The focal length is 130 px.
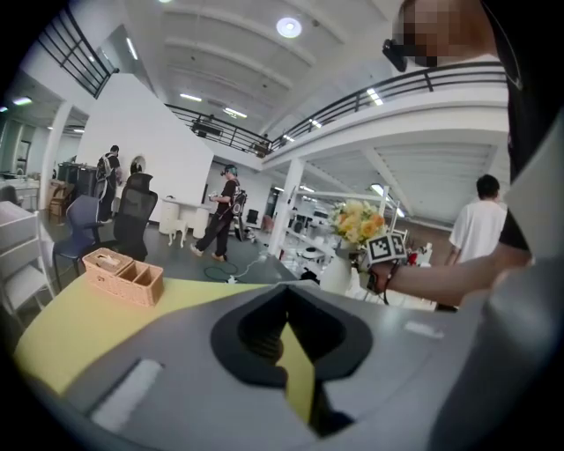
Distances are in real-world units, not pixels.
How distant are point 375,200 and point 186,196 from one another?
12.127ft

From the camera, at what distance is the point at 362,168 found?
2.967m

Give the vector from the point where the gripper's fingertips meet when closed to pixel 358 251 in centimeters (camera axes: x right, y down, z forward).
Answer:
(20.5, 3.3, 23.5)

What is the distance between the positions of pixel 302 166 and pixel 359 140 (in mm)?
1590

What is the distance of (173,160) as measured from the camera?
7.737 feet

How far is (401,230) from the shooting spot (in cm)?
505.4

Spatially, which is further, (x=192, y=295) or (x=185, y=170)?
(x=185, y=170)

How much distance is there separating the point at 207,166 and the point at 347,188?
4654 mm

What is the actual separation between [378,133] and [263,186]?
210.95 inches

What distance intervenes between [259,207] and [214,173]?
2553 millimetres

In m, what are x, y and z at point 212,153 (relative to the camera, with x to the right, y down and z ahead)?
(-1.753, -1.674, 2.860)

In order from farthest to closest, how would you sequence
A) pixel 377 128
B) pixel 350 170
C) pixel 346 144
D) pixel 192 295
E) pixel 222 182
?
pixel 222 182 > pixel 350 170 > pixel 346 144 > pixel 377 128 > pixel 192 295

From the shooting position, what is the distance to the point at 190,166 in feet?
8.616

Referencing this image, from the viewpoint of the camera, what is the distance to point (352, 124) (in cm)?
163.0

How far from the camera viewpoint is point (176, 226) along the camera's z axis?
2.217 meters

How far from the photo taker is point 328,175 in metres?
4.127

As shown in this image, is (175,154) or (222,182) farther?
(222,182)

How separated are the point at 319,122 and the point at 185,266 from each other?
389.0 centimetres

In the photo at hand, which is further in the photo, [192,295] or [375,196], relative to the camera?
[375,196]

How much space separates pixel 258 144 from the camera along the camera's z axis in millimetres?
4977

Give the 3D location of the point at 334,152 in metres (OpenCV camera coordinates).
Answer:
(0.923, -1.246, 2.177)

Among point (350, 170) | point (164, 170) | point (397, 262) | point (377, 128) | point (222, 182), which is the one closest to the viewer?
point (397, 262)

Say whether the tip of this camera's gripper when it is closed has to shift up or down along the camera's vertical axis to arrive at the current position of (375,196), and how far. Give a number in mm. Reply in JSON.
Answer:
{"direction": "up", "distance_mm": 345}

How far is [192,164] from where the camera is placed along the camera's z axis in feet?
8.648

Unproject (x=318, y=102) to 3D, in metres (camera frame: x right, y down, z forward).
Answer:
(1.500, -5.109, 4.492)

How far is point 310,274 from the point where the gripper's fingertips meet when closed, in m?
2.382

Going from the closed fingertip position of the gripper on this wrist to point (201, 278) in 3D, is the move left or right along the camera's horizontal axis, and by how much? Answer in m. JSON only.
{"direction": "left", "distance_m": 1.122}
